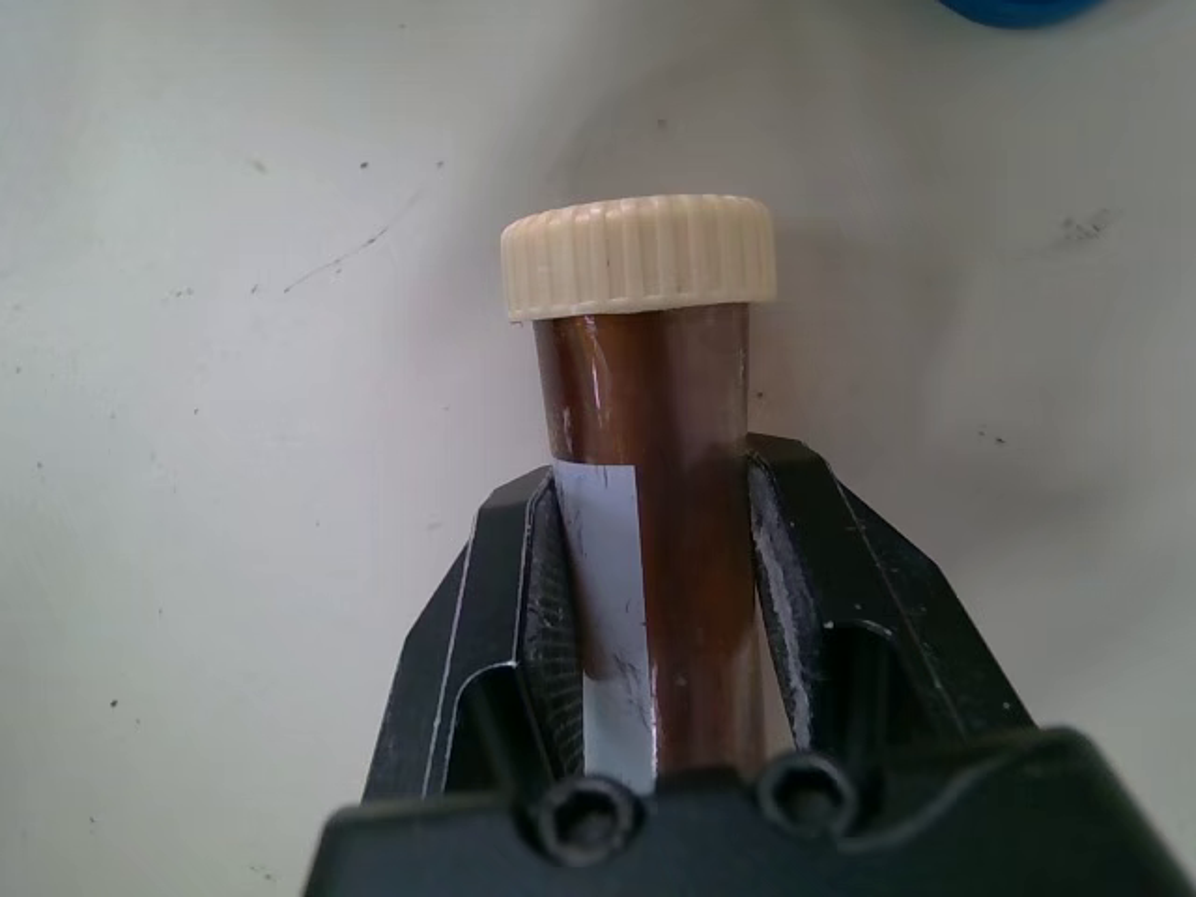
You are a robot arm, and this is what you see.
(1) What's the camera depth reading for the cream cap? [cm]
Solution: 7.8
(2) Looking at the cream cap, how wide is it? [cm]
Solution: 1.2
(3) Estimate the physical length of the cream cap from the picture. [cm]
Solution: 3.2
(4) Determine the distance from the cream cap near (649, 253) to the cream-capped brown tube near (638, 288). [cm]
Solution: 0.4
